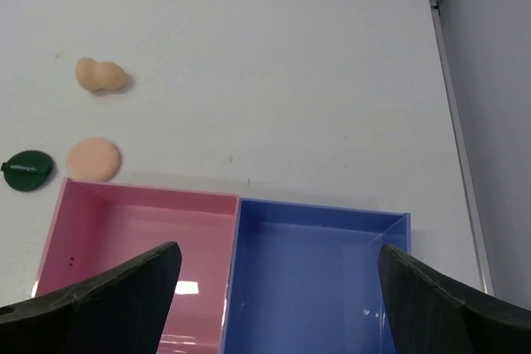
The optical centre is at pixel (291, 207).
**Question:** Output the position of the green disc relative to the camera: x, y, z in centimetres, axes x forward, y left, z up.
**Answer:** 39.3, 30.2, 4.2

